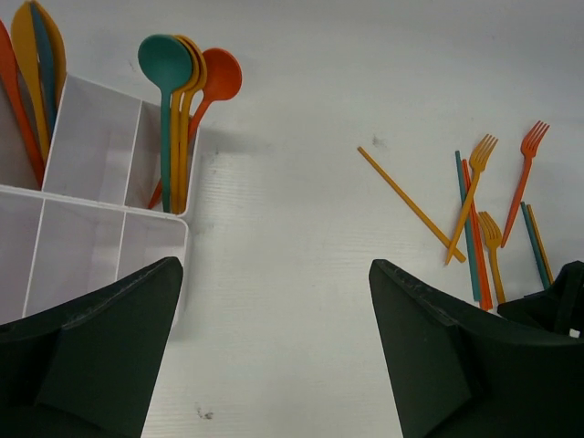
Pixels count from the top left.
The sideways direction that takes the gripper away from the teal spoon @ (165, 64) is right.
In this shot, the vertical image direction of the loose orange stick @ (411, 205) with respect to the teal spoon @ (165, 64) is down.
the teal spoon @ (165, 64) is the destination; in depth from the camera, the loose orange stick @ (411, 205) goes closer
